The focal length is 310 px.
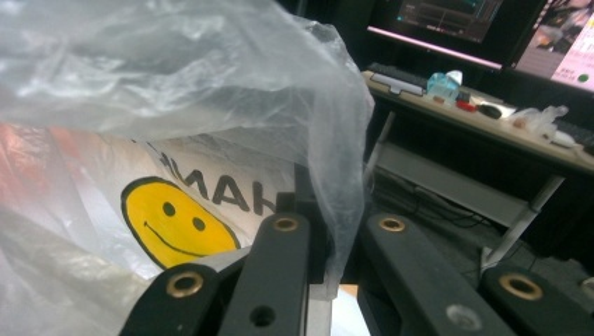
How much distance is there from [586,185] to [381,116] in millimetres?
889

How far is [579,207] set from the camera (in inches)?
62.00

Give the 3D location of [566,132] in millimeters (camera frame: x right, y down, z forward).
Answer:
(950, -125, 1063)

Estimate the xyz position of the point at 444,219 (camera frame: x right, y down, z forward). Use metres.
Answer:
(0.886, 0.307, 1.812)

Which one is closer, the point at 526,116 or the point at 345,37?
the point at 526,116

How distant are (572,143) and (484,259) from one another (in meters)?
0.797

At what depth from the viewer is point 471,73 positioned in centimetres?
153.7

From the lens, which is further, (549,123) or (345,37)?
(345,37)

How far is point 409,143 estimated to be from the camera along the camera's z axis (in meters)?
1.557

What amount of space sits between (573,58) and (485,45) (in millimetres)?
292

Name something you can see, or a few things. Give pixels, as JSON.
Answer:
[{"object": "film", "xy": [280, 90]}]

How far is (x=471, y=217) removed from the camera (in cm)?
188.5

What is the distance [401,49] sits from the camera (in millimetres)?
1627

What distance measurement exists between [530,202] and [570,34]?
69.5cm

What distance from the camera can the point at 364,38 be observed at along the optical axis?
173.9 centimetres

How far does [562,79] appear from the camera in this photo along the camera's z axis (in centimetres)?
114.0

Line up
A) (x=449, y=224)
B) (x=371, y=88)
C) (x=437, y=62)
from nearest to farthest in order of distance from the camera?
(x=371, y=88), (x=437, y=62), (x=449, y=224)

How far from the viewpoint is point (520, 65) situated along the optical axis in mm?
1215
